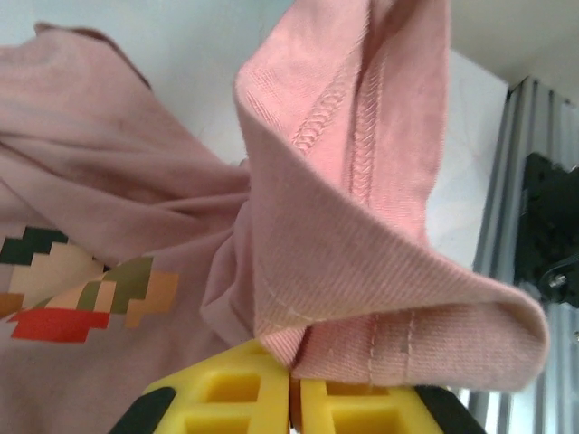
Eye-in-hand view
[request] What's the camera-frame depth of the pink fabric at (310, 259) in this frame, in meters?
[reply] 0.058 m
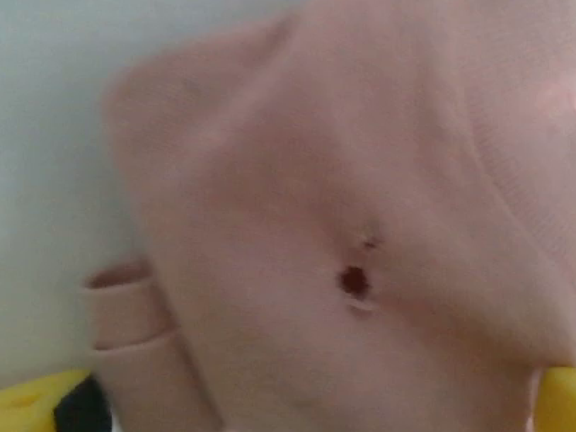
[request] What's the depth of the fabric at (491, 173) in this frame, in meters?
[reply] 0.105 m
